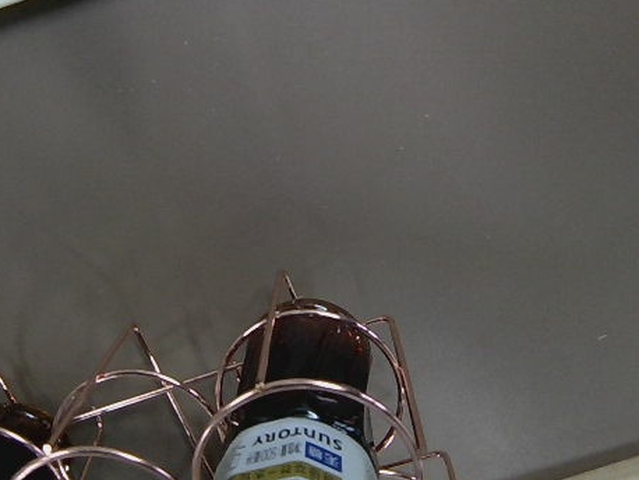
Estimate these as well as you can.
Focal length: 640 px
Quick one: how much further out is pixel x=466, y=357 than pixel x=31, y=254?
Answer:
5.6 centimetres
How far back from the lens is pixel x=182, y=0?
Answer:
33.3 centimetres
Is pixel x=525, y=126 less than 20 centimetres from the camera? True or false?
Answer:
false
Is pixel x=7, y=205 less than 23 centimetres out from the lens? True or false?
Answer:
false
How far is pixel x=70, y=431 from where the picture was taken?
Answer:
38.3 centimetres
